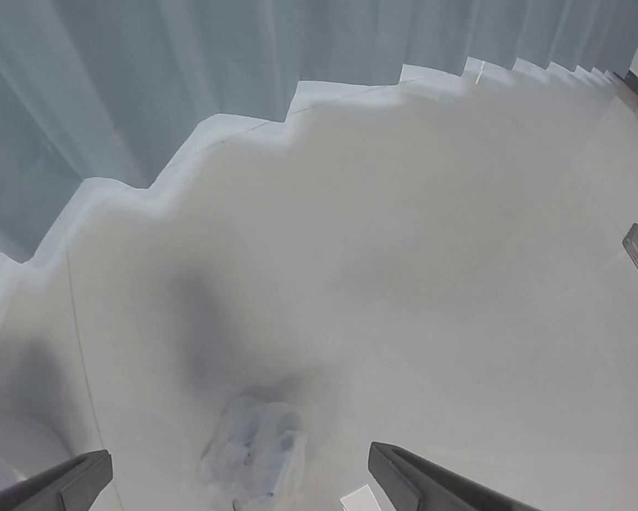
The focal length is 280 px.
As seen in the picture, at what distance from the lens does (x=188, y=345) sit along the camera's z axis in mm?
256

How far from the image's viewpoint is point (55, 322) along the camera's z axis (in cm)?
25.5

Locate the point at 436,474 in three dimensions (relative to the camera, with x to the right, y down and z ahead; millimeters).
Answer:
(36, 56, 63)

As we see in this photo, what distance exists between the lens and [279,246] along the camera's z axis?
0.328 metres

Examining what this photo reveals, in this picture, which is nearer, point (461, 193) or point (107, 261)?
point (107, 261)

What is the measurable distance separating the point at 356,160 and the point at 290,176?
0.322 ft

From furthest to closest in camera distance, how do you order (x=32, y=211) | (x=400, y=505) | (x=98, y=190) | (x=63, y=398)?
(x=98, y=190) > (x=32, y=211) > (x=63, y=398) > (x=400, y=505)

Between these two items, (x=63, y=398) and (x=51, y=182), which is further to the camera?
(x=51, y=182)

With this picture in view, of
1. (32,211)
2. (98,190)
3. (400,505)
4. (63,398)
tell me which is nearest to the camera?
(400,505)

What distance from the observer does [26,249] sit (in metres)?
0.255

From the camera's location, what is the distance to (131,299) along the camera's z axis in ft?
0.926

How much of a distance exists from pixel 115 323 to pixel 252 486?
253 millimetres

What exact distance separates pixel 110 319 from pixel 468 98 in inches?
27.93

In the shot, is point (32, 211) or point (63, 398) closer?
point (63, 398)

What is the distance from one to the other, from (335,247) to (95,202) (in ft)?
1.261

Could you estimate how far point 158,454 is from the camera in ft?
0.622

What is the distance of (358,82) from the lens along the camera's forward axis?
0.472 metres

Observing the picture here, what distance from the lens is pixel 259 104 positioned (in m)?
0.392

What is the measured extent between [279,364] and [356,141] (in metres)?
0.349

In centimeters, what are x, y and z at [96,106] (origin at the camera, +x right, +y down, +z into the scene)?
(-21.3, -16.8, 22.5)

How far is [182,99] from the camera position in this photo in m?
0.363

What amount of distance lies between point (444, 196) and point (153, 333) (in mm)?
398

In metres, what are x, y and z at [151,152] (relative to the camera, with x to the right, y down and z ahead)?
(-0.207, -0.144, 0.322)
